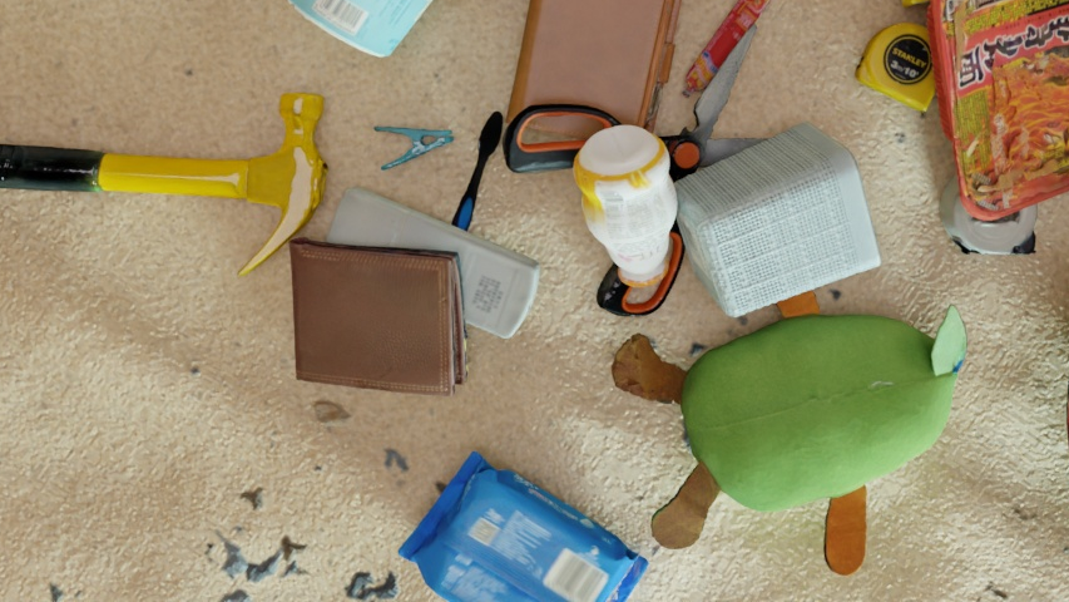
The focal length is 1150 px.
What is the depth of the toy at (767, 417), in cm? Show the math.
Endpoints: (612, 366), (962, 366)
True span ≈ 24.4 cm
Span in the image = 962 - 612 = 350 px
Distance = focal length · true span / span in the image = 1150 · 24.4 / 350 = 80.2 cm
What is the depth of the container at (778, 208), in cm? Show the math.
Endpoints: (685, 249), (862, 183)
True span ≈ 12.8 cm
Span in the image = √((862 - 685)² + (249 - 183)²) = 189 px
Distance = focal length · true span / span in the image = 1150 · 12.8 / 189 = 77.9 cm
